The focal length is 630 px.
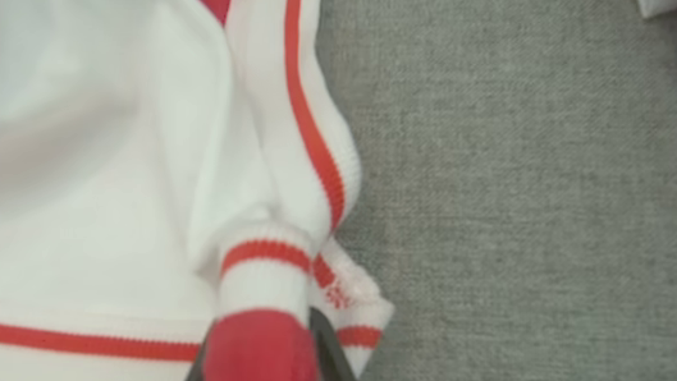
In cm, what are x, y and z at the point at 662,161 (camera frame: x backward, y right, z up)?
(-13.8, 6.5, 0.5)

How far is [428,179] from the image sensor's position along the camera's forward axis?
13.8 cm

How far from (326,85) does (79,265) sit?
0.07m

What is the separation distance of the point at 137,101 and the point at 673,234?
11.3 cm

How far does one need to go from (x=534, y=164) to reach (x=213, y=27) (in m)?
0.07

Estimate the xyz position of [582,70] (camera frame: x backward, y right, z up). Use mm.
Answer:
(-149, 52, 25)

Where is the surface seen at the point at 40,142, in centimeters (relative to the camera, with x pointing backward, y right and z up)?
(-13.5, -6.6, 1.1)

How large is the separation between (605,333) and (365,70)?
75 mm

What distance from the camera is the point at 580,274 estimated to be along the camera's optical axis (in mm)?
128

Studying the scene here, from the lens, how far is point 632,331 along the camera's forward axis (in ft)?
0.40

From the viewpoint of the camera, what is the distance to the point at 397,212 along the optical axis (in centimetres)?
13.5

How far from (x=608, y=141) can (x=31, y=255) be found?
0.407ft

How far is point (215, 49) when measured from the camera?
0.14 m

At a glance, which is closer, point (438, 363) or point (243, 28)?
point (438, 363)

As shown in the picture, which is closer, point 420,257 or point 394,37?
point 420,257

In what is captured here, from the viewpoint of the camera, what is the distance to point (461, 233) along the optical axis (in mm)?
133

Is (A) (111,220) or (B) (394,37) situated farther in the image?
(B) (394,37)

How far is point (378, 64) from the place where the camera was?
0.500 ft

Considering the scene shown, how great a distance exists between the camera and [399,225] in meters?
0.13

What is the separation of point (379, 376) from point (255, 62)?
7.2cm

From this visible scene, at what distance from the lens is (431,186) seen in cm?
13.8
